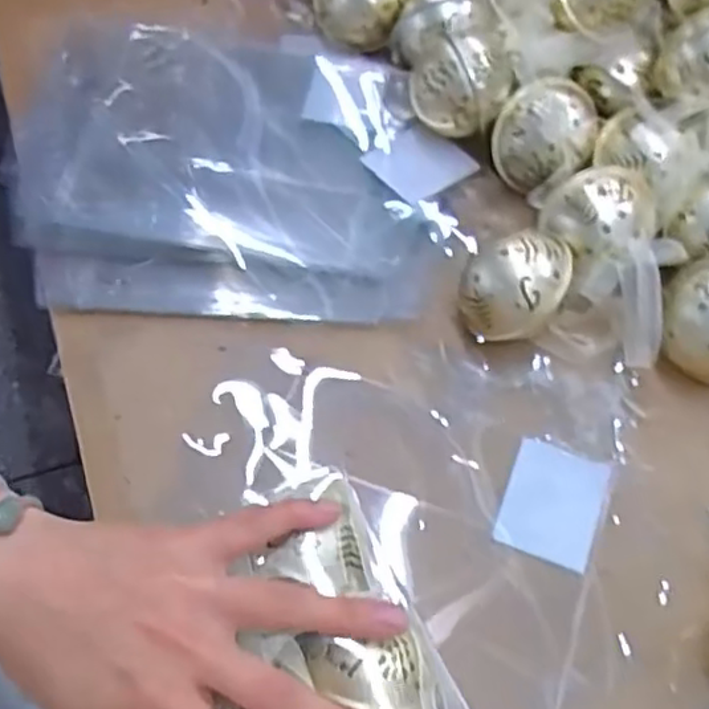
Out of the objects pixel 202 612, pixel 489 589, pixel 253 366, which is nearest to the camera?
pixel 202 612

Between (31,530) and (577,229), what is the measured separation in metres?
0.309

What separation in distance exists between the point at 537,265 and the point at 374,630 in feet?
0.654

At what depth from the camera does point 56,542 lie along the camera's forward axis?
29.5cm

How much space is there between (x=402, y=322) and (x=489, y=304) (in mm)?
52

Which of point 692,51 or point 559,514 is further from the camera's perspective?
point 692,51

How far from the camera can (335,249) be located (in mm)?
449

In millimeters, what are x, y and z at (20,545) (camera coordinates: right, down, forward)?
(-129, 74, 288)

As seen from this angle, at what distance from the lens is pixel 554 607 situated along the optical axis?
0.378 m

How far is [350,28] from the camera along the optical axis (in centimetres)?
53.3

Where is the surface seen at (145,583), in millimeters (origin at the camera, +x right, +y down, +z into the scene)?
(-80, 88, 289)

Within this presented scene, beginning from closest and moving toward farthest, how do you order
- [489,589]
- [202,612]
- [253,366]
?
[202,612] → [489,589] → [253,366]

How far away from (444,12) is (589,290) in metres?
0.196

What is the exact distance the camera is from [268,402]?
0.422 m

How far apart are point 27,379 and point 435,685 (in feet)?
3.802

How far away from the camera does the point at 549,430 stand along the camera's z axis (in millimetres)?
422

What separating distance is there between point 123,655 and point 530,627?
0.191 metres

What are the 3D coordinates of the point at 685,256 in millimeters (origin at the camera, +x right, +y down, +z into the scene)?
(164, -47, 432)

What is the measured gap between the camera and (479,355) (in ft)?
1.464

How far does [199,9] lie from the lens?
0.566 m

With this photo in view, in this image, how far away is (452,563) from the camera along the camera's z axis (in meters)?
0.379

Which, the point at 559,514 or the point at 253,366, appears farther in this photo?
the point at 253,366
